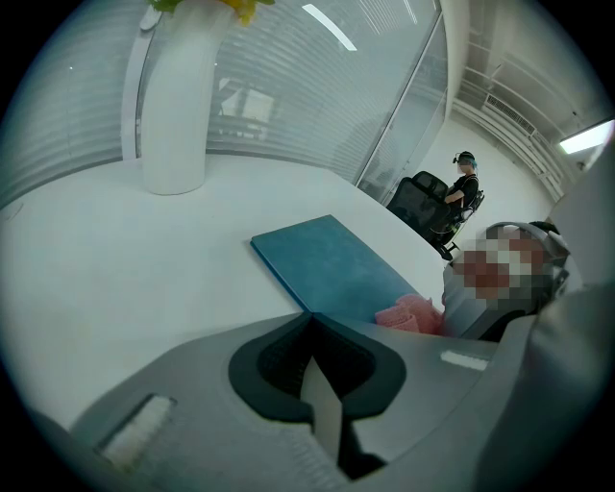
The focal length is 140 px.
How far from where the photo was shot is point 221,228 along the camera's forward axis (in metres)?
0.16

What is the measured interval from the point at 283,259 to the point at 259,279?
0.103ft

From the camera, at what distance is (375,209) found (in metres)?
0.45

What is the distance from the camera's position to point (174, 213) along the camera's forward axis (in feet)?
0.46

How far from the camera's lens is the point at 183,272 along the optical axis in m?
0.10

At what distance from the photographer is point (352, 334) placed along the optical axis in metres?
0.08

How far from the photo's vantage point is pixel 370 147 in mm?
769

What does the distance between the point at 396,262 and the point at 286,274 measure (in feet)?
0.72

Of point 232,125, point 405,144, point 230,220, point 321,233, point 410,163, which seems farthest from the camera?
point 410,163

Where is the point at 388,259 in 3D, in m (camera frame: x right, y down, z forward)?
(0.148, 0.031, 0.245)

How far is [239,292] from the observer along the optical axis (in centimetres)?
11.4

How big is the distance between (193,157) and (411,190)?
1.41m

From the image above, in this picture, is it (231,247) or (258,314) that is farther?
(231,247)

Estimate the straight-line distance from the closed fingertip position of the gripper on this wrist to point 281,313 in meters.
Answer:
0.03

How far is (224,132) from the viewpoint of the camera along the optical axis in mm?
302

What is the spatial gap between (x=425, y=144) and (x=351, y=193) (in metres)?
2.04

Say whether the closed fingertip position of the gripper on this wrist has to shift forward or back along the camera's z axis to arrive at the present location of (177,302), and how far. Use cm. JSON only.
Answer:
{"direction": "back", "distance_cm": 2.5}

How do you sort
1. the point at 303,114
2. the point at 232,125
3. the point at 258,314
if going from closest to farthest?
the point at 258,314 → the point at 232,125 → the point at 303,114

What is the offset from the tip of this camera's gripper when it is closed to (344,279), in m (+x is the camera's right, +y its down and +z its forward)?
(0.034, -0.012, 0.051)

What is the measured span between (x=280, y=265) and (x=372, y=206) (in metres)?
0.44

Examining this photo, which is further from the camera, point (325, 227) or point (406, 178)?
point (406, 178)

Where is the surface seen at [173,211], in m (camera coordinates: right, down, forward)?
(-0.167, -0.039, 0.141)

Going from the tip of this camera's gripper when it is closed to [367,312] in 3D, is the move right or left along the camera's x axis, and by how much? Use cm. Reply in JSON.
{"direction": "right", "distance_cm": 5.7}

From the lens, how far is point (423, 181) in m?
0.97

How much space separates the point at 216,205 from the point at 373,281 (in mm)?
236

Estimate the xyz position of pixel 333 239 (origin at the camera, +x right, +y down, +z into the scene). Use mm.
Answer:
(39, -5, 210)

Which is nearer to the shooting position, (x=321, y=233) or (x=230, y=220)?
(x=230, y=220)
